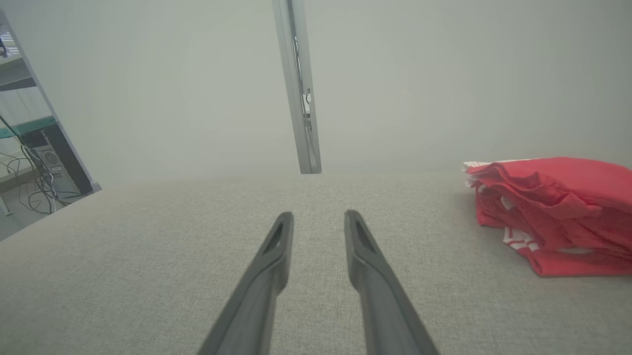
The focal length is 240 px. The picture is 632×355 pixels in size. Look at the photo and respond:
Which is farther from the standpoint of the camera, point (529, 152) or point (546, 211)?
point (529, 152)

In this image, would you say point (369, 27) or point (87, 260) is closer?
point (87, 260)

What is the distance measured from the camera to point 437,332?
0.182 metres

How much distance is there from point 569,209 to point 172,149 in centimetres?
99.5

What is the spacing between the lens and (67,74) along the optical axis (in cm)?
76.4

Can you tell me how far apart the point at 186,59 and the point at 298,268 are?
0.758 meters

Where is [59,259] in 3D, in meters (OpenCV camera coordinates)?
(-0.380, 0.094, 0.343)

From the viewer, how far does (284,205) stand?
1.261 ft

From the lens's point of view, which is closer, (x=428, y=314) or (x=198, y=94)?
(x=428, y=314)

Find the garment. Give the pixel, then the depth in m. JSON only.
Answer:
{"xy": [552, 211], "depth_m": 0.198}

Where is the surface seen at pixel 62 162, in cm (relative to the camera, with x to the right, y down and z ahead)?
(-136.4, -18.0, 125.2)

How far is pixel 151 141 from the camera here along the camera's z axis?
849mm

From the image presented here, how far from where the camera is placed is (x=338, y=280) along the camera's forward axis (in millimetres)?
238

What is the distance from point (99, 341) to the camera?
219 millimetres

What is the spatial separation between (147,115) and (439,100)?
2.975ft

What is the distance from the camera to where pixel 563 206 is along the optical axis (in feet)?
0.633

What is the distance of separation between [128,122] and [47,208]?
1.031 meters

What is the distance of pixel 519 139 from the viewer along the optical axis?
2.038 ft
